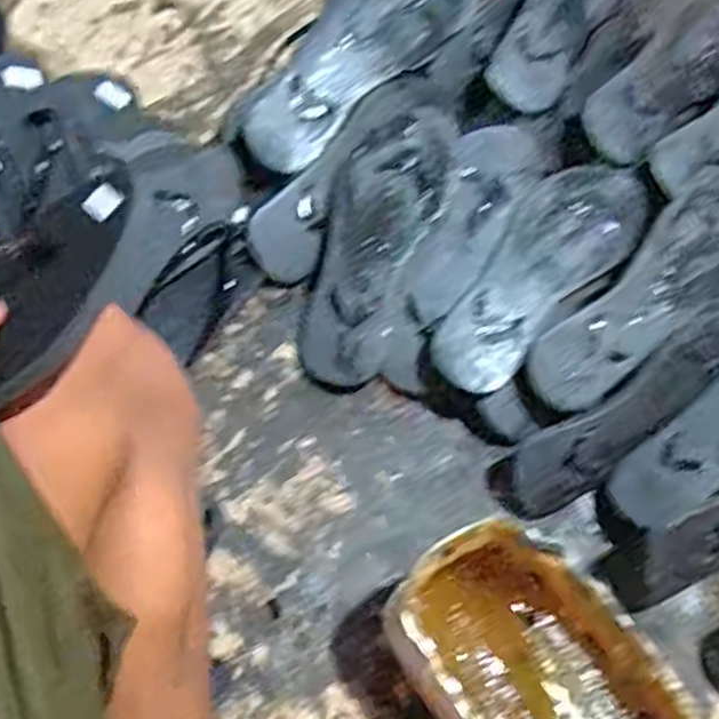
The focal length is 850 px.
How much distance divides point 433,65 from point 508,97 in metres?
0.07

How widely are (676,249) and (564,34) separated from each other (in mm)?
235

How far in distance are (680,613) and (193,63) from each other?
63.2cm

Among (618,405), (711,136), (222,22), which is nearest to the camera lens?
(618,405)

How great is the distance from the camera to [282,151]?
0.71 meters

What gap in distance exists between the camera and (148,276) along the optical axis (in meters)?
0.66

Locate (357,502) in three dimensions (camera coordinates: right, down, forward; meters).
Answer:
(-0.002, 0.110, 0.648)

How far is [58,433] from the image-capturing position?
400mm

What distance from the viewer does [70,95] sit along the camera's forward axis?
690 mm

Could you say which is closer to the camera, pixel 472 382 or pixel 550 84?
pixel 472 382

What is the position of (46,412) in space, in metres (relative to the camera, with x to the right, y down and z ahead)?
(-0.145, 0.025, 0.393)

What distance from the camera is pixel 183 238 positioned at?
67.7cm

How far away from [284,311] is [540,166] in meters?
0.25

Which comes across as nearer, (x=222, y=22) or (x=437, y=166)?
(x=437, y=166)

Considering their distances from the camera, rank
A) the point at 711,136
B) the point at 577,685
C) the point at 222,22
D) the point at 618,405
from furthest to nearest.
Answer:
the point at 222,22
the point at 711,136
the point at 618,405
the point at 577,685

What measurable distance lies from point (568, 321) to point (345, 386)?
0.596 ft

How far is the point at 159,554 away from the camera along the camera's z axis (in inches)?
17.72

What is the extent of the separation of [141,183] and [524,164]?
1.022 feet

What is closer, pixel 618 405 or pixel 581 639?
pixel 581 639

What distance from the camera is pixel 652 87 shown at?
75.7 centimetres

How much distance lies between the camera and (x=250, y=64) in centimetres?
80.9

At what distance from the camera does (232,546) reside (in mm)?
624

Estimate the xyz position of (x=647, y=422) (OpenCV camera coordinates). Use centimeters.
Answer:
(22.1, 4.8, 64.9)
